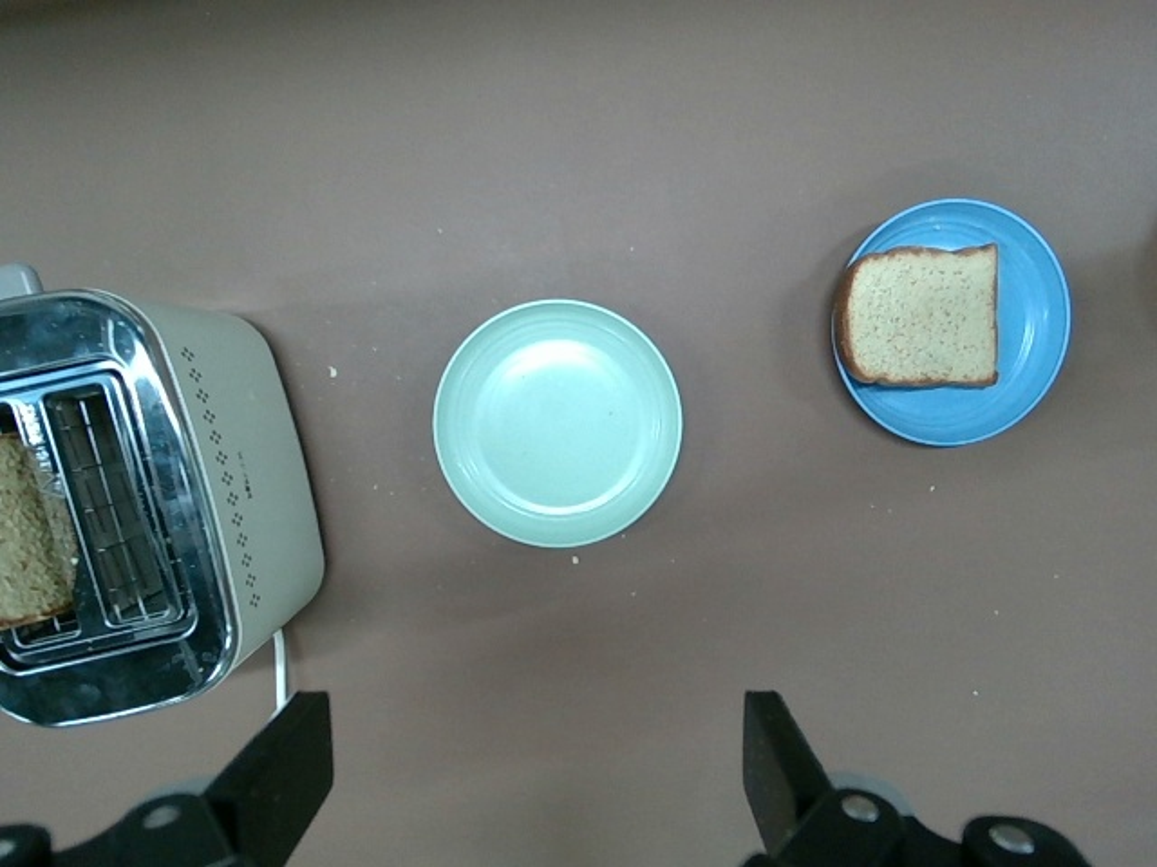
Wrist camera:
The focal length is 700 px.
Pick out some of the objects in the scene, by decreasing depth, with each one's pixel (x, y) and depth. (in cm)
mint green plate: [557, 423], 57.7 cm
blue plate: [1033, 289], 56.6 cm
bread slice: [910, 315], 54.5 cm
bread slice: [38, 544], 40.0 cm
white toaster: [167, 436], 39.5 cm

